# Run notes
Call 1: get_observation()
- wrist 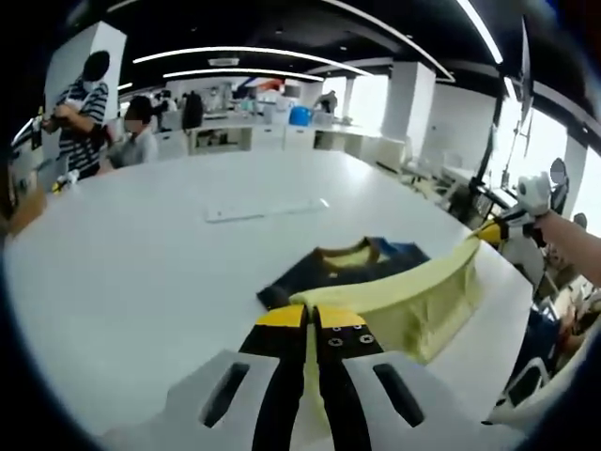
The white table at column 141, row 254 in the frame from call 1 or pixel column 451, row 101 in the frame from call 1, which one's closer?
The white table at column 141, row 254 in the frame from call 1 is closer to the camera.
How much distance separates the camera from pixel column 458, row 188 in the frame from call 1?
It's 1.64 m away.
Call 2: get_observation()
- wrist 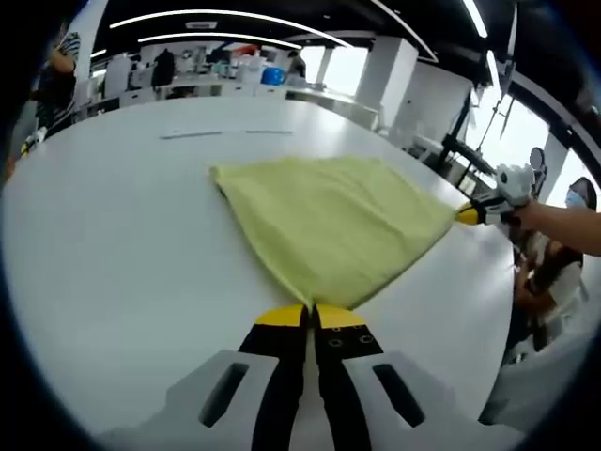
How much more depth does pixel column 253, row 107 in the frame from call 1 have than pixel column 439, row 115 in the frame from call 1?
1.35 m, approximately.
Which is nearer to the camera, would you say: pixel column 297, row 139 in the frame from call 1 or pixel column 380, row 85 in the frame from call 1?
Pixel column 297, row 139 in the frame from call 1 is closest.
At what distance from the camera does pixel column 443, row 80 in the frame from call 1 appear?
2.91 m or so.
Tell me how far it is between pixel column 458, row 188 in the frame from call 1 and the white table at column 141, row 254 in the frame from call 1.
Close to 2.37 m.
